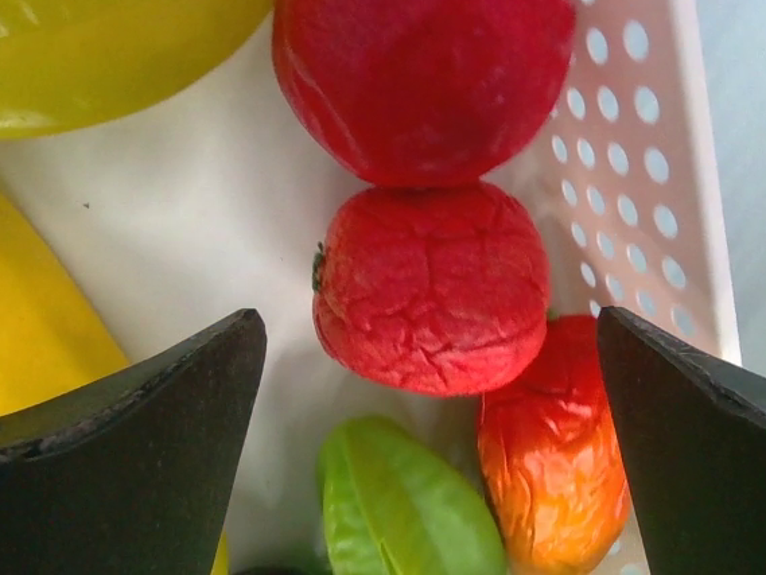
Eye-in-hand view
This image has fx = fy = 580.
- Starting from the middle of the photo, should the arm slide right or left to touch the white slotted basket near [179, 198]?
- left
- Where should a robot be, right or left of the red wrinkled toy fruit near [547, 439], to push it away from the side edge of the picture it's nearest?
- right
